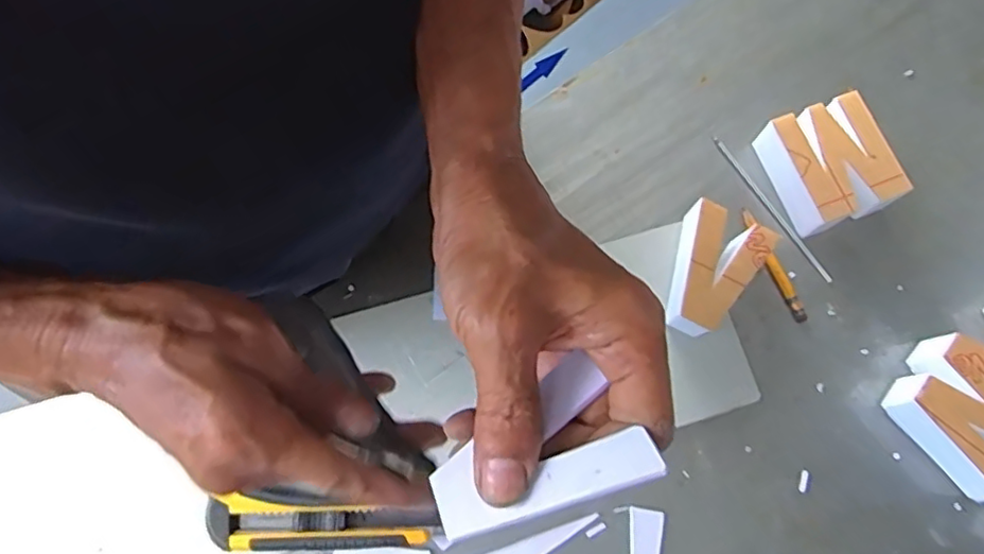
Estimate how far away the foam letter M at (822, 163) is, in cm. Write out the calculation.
Endpoints: (806, 107), (862, 217)
Actual size: about 9.1 cm
Apparent size = sqrt((862 - 806)^2 + (217 - 107)^2) = 123 px
Focal length: about 650 px
Distance from the camera = focal length * actual size / apparent size = 650 * 9.1 / 123 = 48.1 cm
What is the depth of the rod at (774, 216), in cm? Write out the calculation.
Endpoints: (713, 137), (830, 282)
Actual size: about 14.2 cm
Apparent size = sqrt((830 - 713)^2 + (282 - 137)^2) = 186 px
Distance from the camera = focal length * actual size / apparent size = 650 * 14.2 / 186 = 49.6 cm
